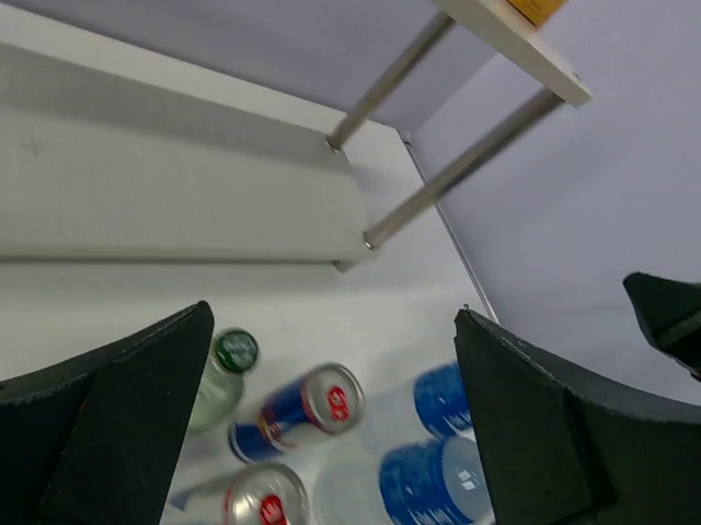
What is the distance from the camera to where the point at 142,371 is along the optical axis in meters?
0.101

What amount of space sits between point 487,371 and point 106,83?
44.7 centimetres

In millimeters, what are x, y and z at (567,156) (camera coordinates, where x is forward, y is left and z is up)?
(752, -387, 191)

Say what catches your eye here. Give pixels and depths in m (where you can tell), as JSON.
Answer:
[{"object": "glass bottle", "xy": [226, 372]}, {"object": "can", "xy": [302, 410], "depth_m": 0.303}]

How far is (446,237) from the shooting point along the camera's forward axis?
0.818 m

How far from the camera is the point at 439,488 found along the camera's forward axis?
301 millimetres

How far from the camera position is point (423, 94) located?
865mm

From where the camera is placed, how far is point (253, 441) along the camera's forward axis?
0.352 m

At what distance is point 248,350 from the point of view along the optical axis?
0.246 meters

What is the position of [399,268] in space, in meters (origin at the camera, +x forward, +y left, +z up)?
(0.673, -0.079, -0.005)

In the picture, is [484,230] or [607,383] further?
[484,230]

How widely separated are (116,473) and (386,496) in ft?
0.968

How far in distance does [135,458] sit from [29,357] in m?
0.293

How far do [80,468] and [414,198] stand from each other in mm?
446

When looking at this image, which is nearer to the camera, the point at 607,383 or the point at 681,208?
the point at 607,383

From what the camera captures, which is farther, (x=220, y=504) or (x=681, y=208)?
(x=681, y=208)

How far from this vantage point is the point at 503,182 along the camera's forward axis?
2.748 feet

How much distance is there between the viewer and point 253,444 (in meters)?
0.354
